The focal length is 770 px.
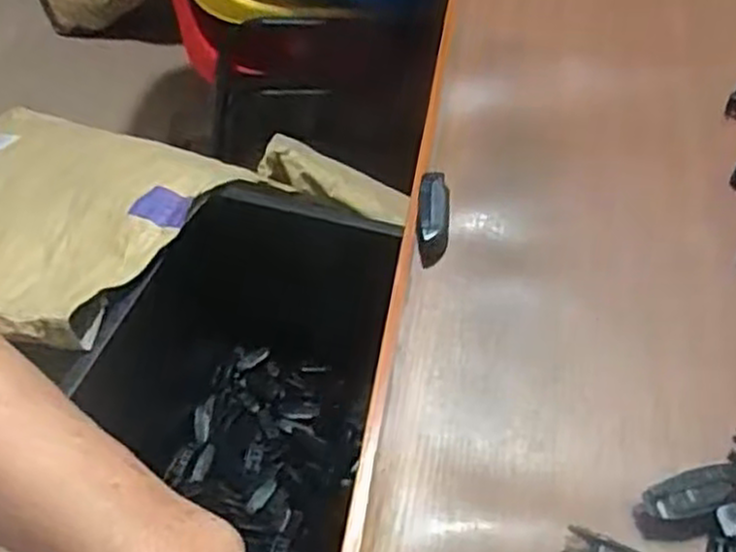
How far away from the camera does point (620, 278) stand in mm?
440

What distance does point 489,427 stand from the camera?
38.5 cm

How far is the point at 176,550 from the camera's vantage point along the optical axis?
0.285m

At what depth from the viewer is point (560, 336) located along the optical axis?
0.419 meters

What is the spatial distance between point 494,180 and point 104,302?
45.2 cm

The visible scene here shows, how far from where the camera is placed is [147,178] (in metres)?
0.957

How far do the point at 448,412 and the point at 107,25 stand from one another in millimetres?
1486

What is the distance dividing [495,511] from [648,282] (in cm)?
16.6

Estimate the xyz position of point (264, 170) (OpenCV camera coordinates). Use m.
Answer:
(-0.144, -0.149, 1.064)

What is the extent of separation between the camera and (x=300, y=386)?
1037 mm

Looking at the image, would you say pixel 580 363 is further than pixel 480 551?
Yes

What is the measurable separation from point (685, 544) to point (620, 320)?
11.9 cm

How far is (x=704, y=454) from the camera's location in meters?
0.361

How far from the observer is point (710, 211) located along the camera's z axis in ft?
1.549

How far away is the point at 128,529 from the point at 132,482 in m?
0.023

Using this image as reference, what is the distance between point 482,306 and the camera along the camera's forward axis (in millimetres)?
437

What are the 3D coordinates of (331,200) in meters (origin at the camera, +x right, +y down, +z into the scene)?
(-0.049, -0.102, 1.018)

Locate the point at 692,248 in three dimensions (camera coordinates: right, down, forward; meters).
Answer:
(0.191, -0.017, 0.456)

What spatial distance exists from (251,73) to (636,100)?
609 mm
